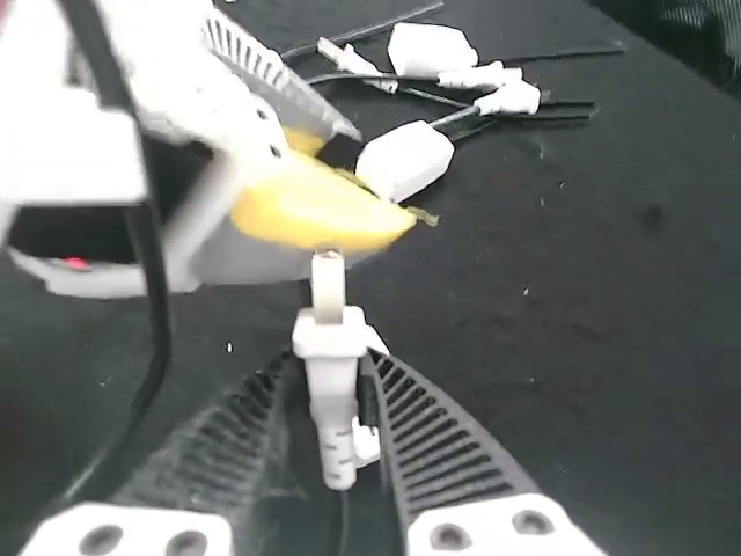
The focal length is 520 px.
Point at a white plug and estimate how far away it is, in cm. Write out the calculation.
Position in the image: (402, 161)
Endpoints: (386, 133), (423, 187)
Apparent size = sqrt((423 - 386)^2 + (187 - 133)^2) = 65 px
Physical size: about 3.4 cm
Distance = focal length * physical size / apparent size = 520 * 3.4 / 65 = 27.2 cm
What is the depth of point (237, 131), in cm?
7.5
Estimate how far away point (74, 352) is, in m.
0.201
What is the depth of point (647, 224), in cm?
28.3
